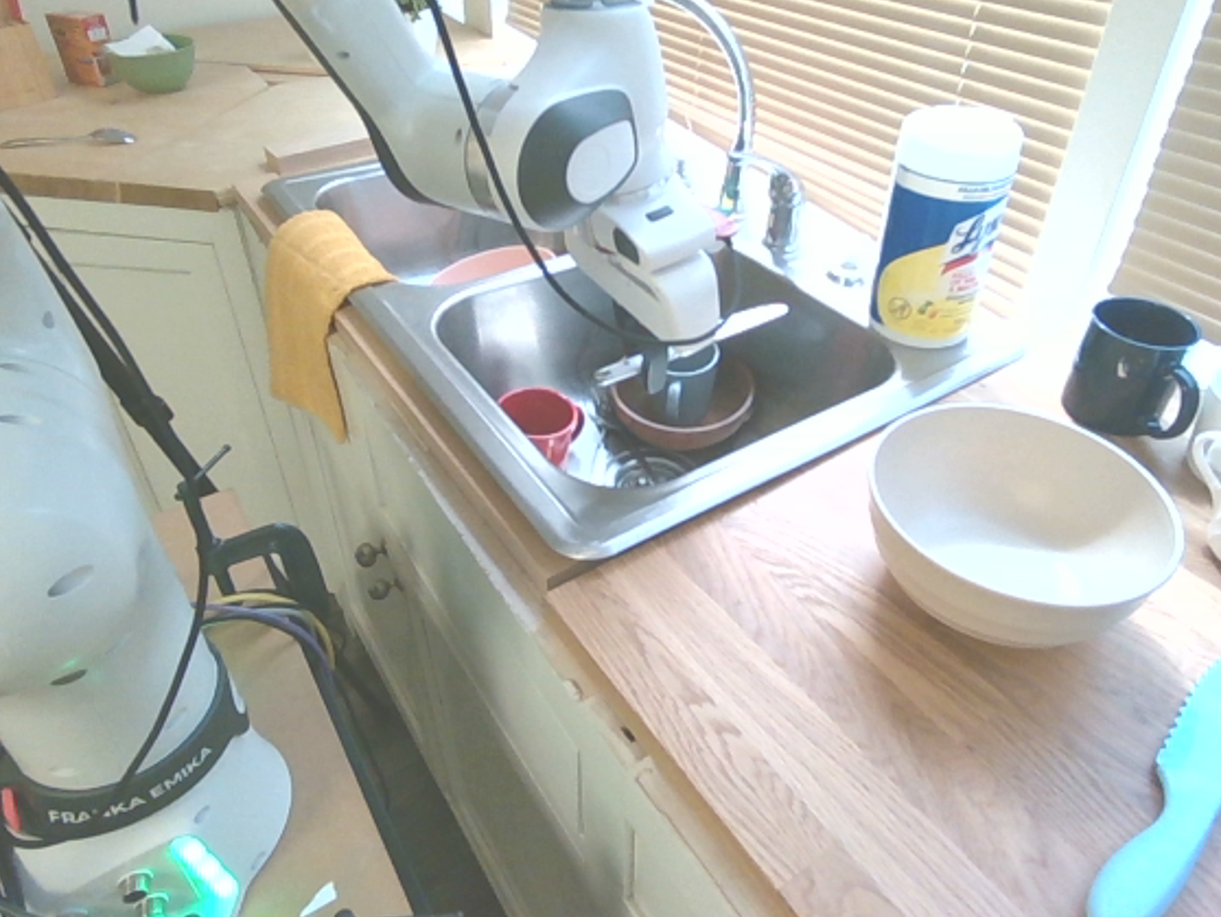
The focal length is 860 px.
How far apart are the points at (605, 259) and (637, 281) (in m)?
0.05
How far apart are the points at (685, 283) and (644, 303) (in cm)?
6.2
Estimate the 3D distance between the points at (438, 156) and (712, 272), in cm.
21.5
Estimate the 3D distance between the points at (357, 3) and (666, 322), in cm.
30.7
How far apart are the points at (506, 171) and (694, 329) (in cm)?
19.7
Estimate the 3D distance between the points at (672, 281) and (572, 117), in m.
0.15
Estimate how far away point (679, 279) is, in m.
0.64
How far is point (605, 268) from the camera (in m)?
0.74
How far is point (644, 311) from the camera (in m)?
0.70
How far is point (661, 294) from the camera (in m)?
0.64
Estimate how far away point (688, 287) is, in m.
0.64
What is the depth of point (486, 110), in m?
0.55
